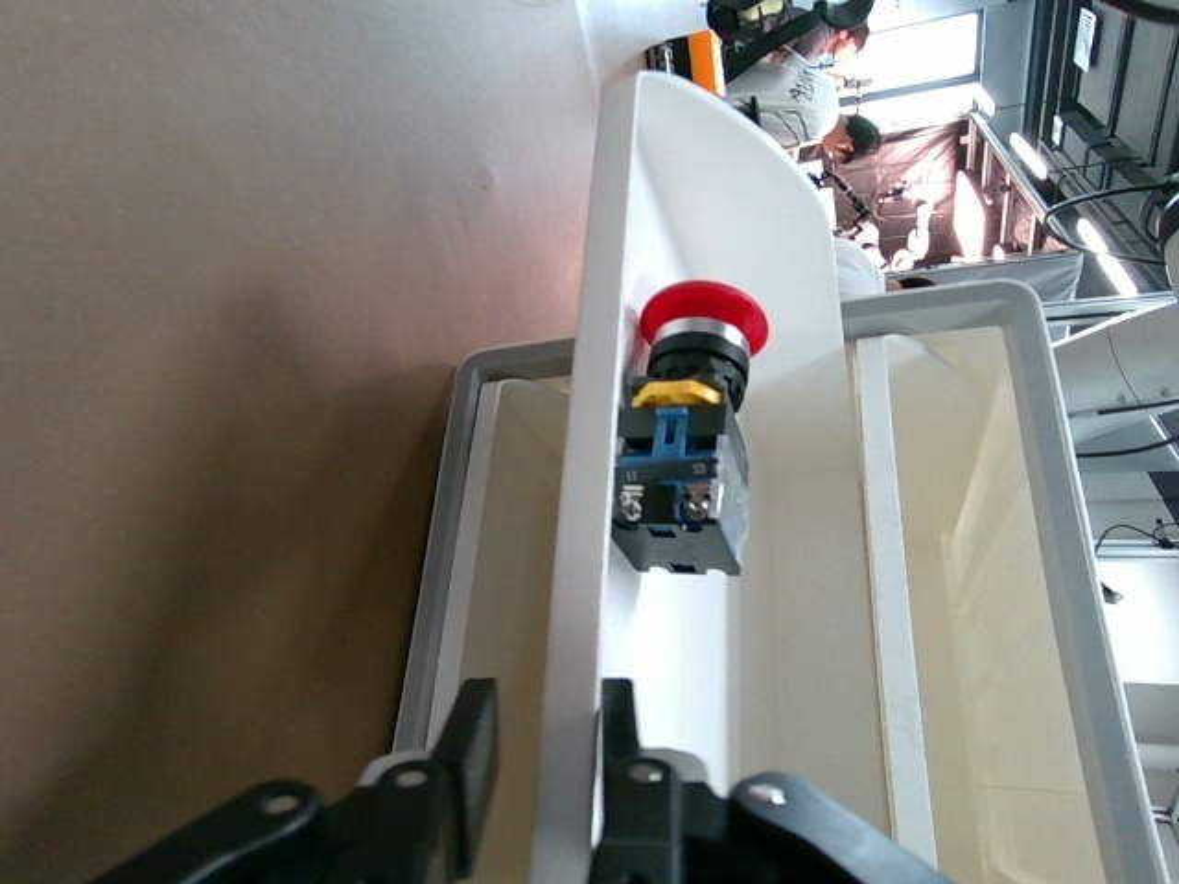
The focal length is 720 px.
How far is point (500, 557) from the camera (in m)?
0.370
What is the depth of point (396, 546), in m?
0.335
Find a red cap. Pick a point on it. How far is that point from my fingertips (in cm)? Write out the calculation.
Where the fingertips would meet: at (550, 719), depth: about 16.4 cm
Red cap: at (697, 299), depth: about 22.3 cm
Forward = object depth - fingertip depth = 22.3 - 16.4 = 5.9 cm
Right of the fingertips: about 4.2 cm
Down from the fingertips: about -10.9 cm
Straight-line distance = sqrt(forward^2 + right^2 + down^2) = sqrt(5.9^2 + 4.2^2 + (-10.9)^2) = 13.1 cm
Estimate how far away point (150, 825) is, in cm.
21.1
